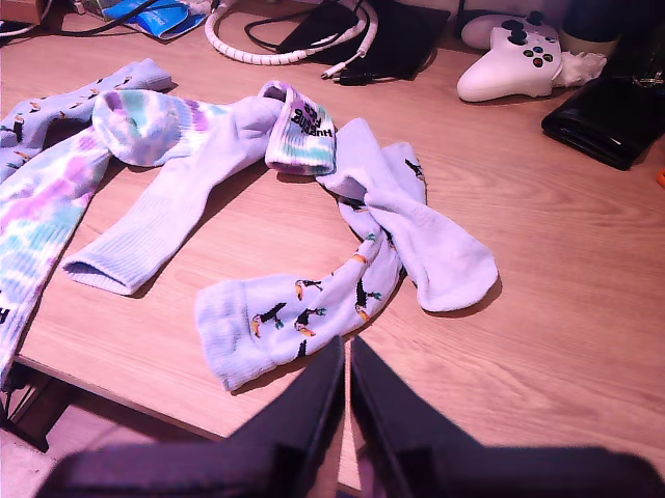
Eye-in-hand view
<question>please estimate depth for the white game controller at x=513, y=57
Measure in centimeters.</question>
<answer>48.9 centimeters.</answer>
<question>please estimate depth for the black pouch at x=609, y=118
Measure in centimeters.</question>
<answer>44.6 centimeters.</answer>
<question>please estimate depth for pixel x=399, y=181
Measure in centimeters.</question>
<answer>40.7 centimeters.</answer>
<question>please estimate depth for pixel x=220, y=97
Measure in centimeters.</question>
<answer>53.5 centimeters.</answer>
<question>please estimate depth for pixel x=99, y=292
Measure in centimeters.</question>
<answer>36.1 centimeters.</answer>
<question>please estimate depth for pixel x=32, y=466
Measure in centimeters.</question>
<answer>97.9 centimeters.</answer>
